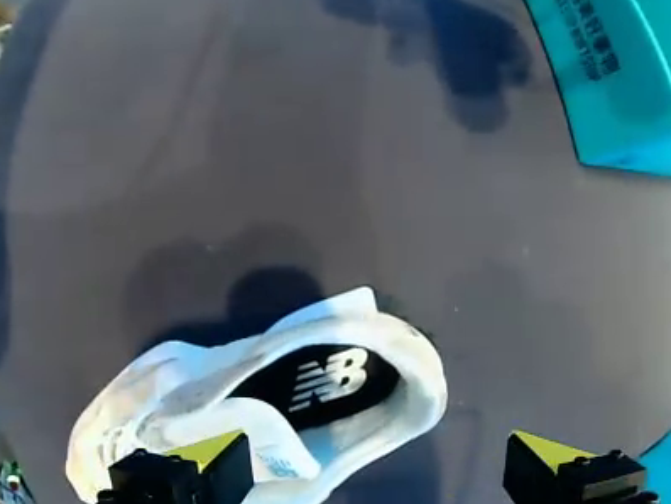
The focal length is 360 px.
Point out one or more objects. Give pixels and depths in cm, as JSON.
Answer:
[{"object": "shoe", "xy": [264, 418], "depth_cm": 14.9}]

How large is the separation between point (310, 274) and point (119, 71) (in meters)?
0.262

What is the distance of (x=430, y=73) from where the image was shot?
0.289m

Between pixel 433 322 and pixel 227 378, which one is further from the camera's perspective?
pixel 433 322

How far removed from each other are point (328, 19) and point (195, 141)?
0.534 feet

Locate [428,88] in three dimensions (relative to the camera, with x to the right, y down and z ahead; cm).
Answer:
(7.7, -14.8, 28.7)

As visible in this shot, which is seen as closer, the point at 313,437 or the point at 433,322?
the point at 313,437

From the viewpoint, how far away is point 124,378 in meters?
0.209

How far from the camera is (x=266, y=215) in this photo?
0.260 m

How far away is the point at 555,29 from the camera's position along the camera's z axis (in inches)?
11.29

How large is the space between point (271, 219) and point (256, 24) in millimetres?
187

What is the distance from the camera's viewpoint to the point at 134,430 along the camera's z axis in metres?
0.166

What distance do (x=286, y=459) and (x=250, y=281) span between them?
5.28 inches

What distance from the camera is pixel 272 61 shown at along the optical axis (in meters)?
0.271

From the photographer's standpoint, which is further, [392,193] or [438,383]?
[392,193]

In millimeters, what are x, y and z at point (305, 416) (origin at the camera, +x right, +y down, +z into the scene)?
(-22, 105, 212)

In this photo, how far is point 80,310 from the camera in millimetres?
233

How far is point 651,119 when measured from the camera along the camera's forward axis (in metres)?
0.203
